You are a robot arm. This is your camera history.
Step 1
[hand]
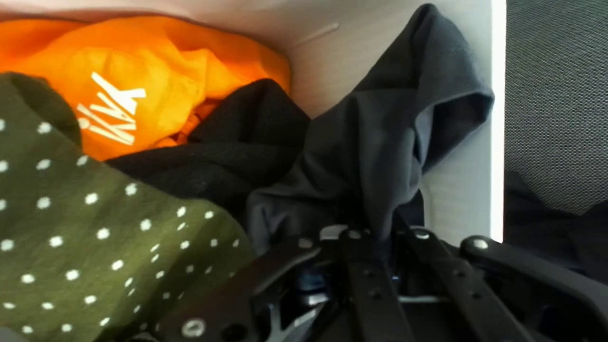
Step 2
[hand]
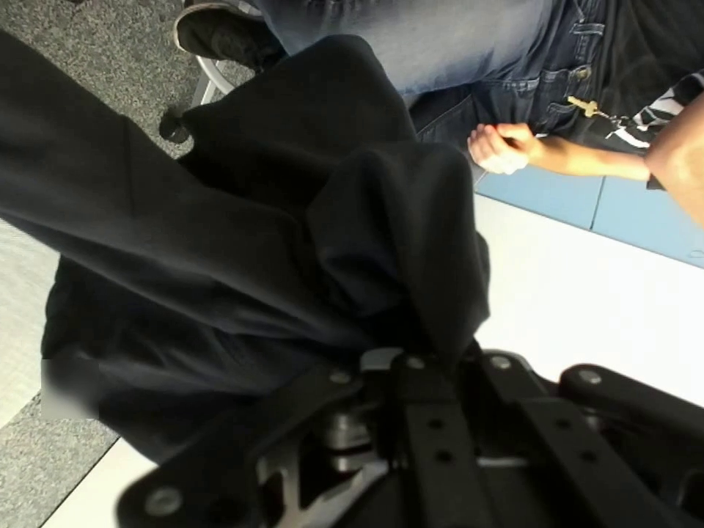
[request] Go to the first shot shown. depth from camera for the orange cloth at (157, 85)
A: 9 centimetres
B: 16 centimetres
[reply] B: 16 centimetres
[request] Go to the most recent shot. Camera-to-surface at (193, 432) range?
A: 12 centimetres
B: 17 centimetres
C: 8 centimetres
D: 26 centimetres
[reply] B: 17 centimetres
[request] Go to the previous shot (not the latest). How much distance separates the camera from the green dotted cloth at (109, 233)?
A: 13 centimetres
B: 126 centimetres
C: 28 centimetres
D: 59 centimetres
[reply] A: 13 centimetres
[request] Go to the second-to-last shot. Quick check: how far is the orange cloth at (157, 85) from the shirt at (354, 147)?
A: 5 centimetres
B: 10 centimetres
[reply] B: 10 centimetres
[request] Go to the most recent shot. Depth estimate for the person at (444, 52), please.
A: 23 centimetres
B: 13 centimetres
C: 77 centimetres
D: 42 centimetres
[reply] C: 77 centimetres
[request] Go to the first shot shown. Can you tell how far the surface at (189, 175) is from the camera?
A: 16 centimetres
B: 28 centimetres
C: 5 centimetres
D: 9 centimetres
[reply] A: 16 centimetres
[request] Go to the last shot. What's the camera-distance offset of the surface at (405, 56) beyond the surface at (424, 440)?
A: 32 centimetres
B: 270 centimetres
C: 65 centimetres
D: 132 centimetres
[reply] C: 65 centimetres
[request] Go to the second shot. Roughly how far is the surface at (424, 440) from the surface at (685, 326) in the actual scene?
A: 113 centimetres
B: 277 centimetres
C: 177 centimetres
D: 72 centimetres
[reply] C: 177 centimetres
